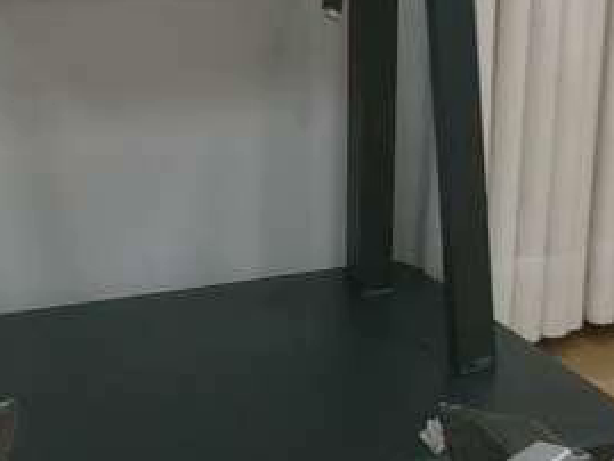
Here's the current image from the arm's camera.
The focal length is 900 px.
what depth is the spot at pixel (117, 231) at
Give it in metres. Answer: 1.030
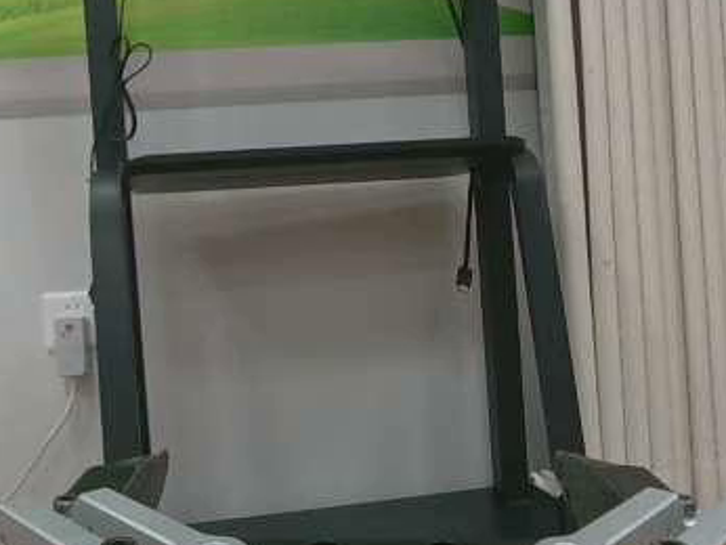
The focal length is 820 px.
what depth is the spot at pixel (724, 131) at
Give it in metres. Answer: 1.185
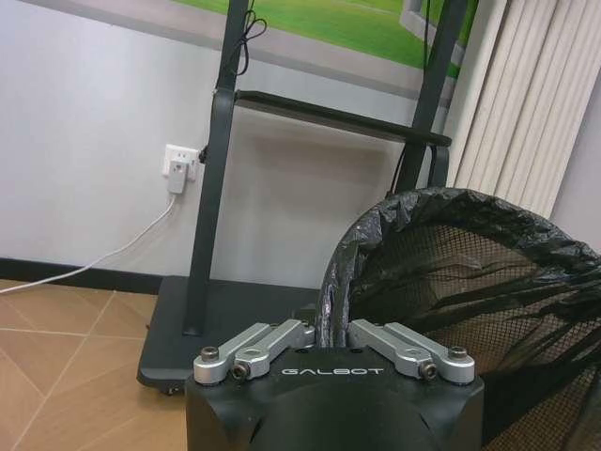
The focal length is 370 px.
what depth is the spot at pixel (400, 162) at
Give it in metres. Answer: 1.019
